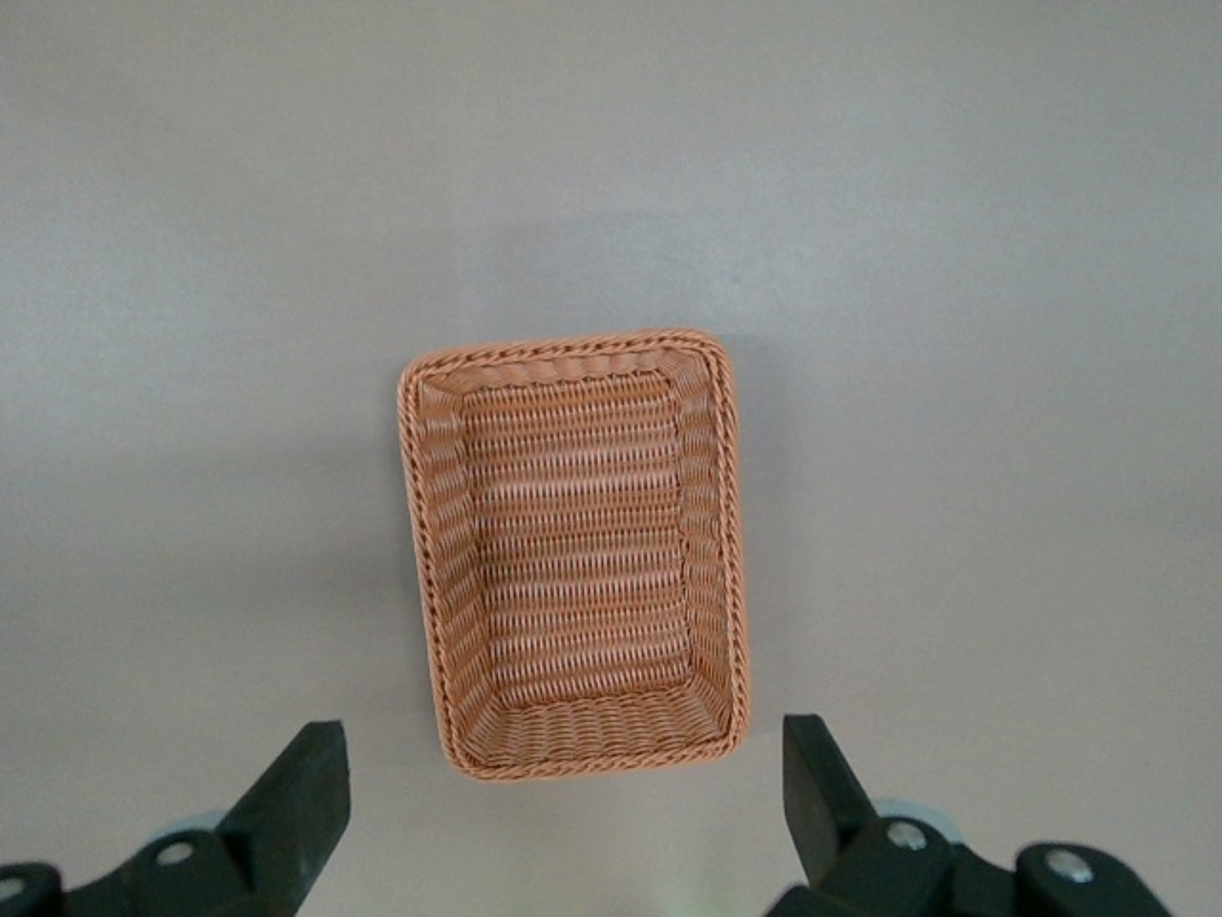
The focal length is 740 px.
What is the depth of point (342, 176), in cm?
56.0
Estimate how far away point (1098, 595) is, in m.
0.627
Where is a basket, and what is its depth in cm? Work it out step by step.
Position in the image: (569, 467)
Opposite edges: (559, 340), (602, 770)
Size in pixels = √((602 − 559)² + (770 − 340)²) = 432 px
True size ≈ 33.7 cm
Distance from the camera = focal length × true size / size in pixels = 740 × 33.7 / 432 = 57.7 cm
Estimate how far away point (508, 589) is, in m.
0.615
